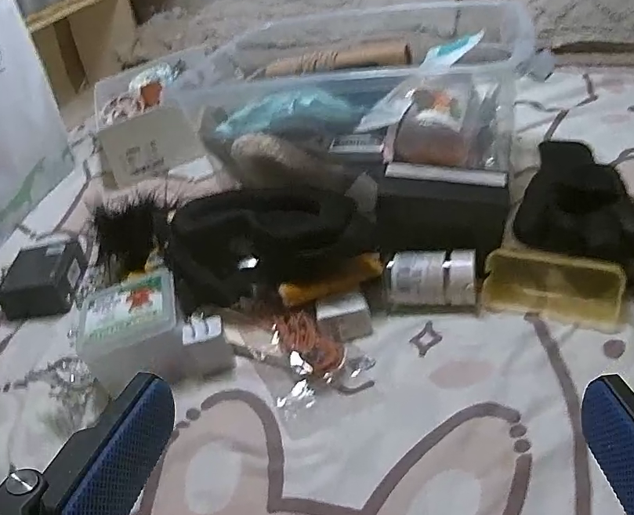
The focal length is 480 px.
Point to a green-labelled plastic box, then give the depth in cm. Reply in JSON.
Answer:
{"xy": [132, 320], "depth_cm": 40.1}

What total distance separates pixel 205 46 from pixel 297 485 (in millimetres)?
945

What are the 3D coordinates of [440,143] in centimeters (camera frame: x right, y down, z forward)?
(11.1, -10.3, 41.8)

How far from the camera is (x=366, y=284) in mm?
460

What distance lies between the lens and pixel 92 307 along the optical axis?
16.96 inches

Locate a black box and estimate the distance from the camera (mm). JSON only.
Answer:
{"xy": [42, 281], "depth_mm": 519}

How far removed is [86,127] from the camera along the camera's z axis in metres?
0.990

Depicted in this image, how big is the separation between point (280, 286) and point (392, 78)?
0.202 m

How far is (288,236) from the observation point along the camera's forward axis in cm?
41.1

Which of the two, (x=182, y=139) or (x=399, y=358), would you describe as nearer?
(x=399, y=358)

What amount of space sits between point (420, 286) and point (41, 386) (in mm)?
397

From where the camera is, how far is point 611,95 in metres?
0.662

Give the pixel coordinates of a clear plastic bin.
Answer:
(519, 30)

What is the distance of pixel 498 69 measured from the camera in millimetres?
336

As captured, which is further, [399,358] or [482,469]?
[399,358]

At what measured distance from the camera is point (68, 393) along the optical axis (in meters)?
0.425

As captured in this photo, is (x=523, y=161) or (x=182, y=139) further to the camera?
(x=182, y=139)

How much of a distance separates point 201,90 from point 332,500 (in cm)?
38.2

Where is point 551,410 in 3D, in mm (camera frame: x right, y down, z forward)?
(164, 112, 305)

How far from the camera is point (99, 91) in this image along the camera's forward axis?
2.949 ft

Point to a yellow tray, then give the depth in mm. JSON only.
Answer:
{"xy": [555, 296], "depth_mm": 387}

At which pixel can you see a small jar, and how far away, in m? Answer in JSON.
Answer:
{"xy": [425, 281], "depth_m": 0.404}
